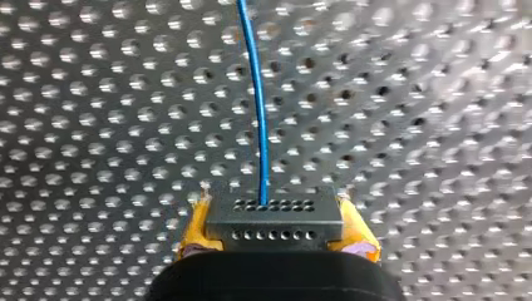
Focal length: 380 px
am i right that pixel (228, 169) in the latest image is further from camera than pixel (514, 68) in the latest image Yes
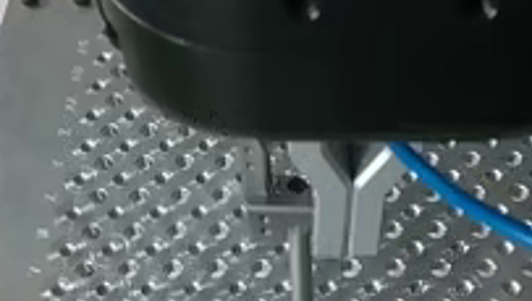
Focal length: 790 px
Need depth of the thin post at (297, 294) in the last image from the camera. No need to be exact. That's 282 millimeters.
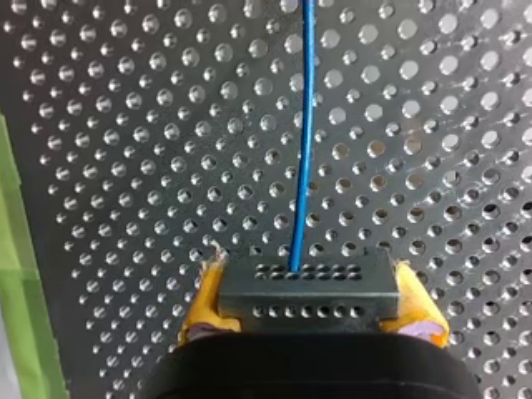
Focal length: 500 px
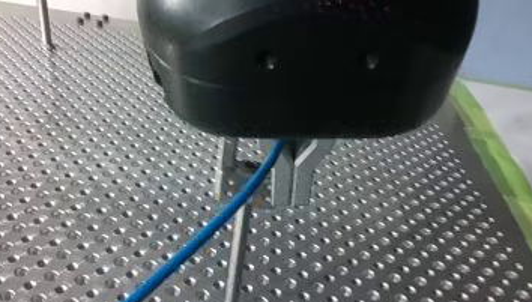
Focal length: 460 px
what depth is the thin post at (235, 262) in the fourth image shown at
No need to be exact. It's 253 millimeters away.
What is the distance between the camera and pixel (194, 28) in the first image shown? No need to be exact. About 210 millimeters.
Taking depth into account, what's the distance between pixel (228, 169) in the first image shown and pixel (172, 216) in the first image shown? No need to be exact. About 57 millimeters apart.
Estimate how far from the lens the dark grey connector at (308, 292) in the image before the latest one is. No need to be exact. 109 millimeters or so.
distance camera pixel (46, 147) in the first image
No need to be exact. About 255 millimeters.
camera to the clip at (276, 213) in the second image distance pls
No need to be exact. About 228 millimeters from the camera.
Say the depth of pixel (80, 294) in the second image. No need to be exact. It's roughly 354 millimeters from the lens.
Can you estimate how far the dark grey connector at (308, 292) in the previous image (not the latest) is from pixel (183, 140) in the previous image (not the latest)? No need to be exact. About 213 millimeters apart.
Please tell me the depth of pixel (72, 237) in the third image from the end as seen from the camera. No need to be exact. About 372 millimeters.
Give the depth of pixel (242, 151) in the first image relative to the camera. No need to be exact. Roughly 237 millimeters.
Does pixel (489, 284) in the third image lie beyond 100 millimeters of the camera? Yes
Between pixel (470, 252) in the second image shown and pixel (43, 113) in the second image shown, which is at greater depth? Pixel (43, 113) in the second image shown is deeper.
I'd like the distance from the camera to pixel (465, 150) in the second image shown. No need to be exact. It's about 387 millimeters away.
